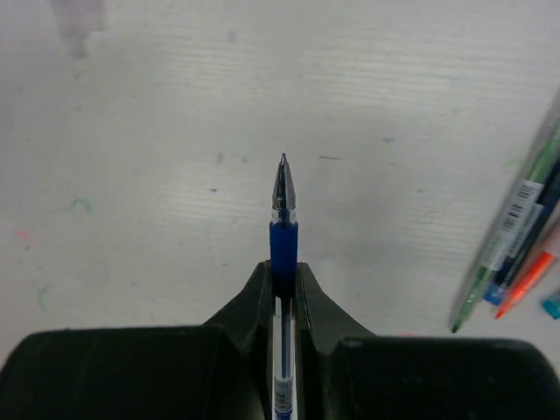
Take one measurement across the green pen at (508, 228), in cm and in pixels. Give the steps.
Actual span ≈ 1.0 cm
Endpoints: (498, 223), (517, 233)
Span in the image = √((517 − 498)² + (233 − 223)²) = 21 px
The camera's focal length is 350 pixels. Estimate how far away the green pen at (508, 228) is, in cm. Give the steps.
Distance from the camera = focal length × actual span / span in the image = 350 × 1.0 / 21 = 16.7 cm
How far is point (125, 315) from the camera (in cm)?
24.9
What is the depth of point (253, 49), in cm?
18.0
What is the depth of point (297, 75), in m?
0.179
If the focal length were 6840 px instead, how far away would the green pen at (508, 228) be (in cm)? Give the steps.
Distance from the camera = focal length × actual span / span in the image = 6840 × 1.0 / 21 = 325.7 cm
